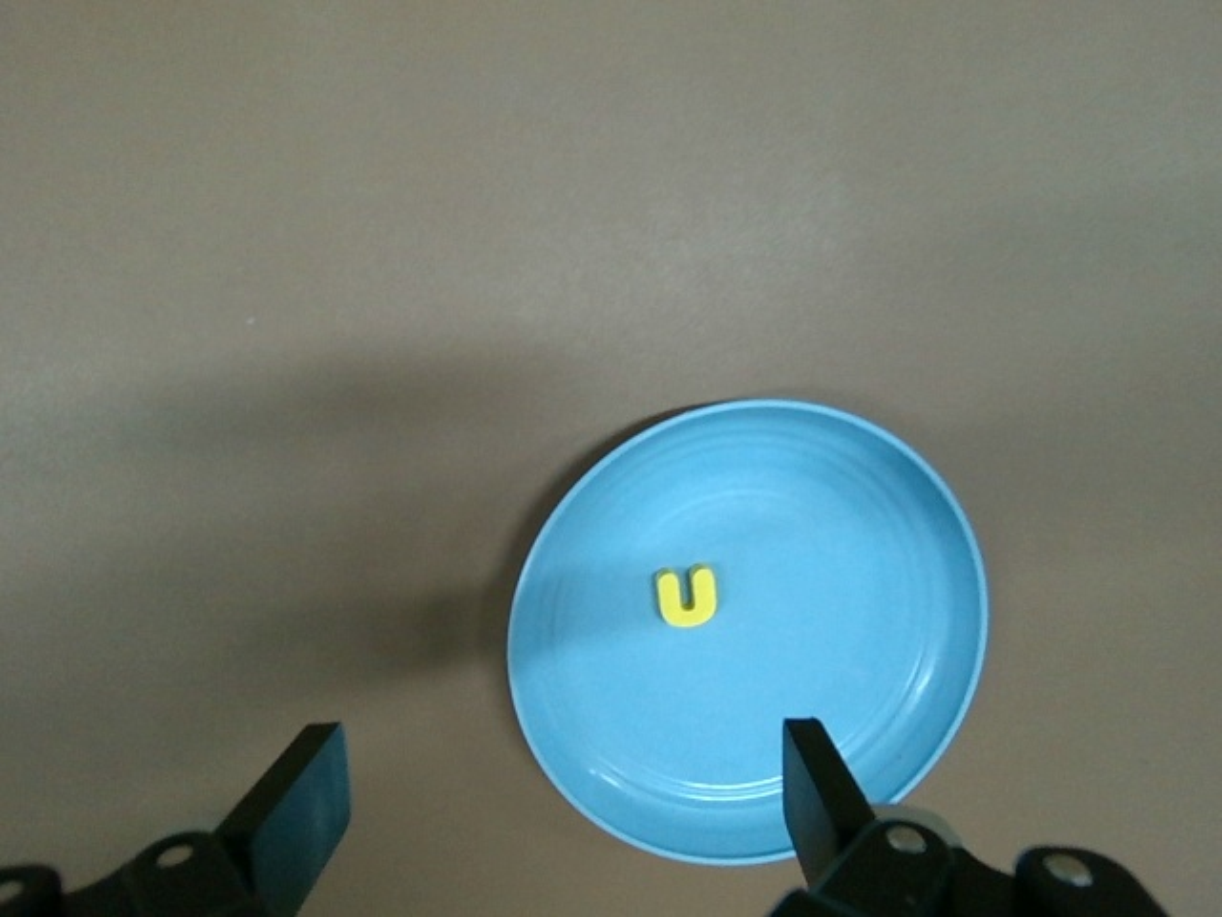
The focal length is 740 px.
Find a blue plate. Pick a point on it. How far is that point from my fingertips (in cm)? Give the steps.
Where the fingertips would meet: pixel (566, 730), depth ≈ 16.4 cm
Blue plate: pixel (837, 549), depth ≈ 31.3 cm
Ahead = object depth − fingertip depth = 31.3 − 16.4 = 14.9 cm
Right of the fingertips ≈ 10.5 cm
Down from the fingertips ≈ -2.3 cm
Straight-line distance = √(ahead² + right² + down²) = √(14.9² + 10.5² + (-2.3)²) = 18.4 cm
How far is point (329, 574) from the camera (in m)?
0.297
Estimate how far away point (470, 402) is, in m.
0.292
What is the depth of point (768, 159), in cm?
28.8
